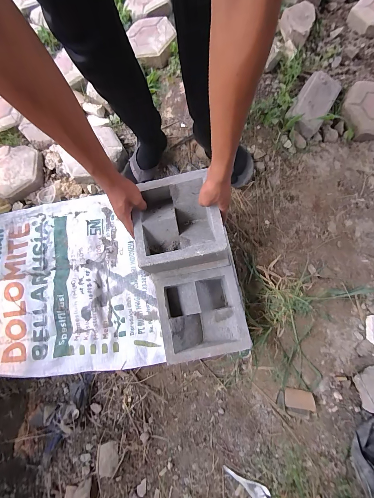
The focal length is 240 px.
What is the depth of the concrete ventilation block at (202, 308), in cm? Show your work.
Edge pixels: (181, 269), (198, 360)
Actual size ≈ 23.7 cm
Size in pixels = √((198 - 181)² + (360 - 269)²) = 93 px
Distance from the camera = focal length · actual size / size in pixels = 240 · 23.7 / 93 = 61.2 cm
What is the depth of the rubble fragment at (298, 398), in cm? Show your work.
Edge pixels: (284, 397), (315, 402)
Actual size ≈ 7.8 cm
Size in pixels = √((315 - 284)² + (402 - 397)²) = 31 px
Distance from the camera = focal length · actual size / size in pixels = 240 · 7.8 / 31 = 60.4 cm
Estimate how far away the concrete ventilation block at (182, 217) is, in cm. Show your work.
Edge pixels: (167, 176), (186, 266)
Actual size ≈ 21.4 cm
Size in pixels = √((186 - 167)² + (266 - 176)²) = 92 px
Distance from the camera = focal length · actual size / size in pixels = 240 · 21.4 / 92 = 55.8 cm
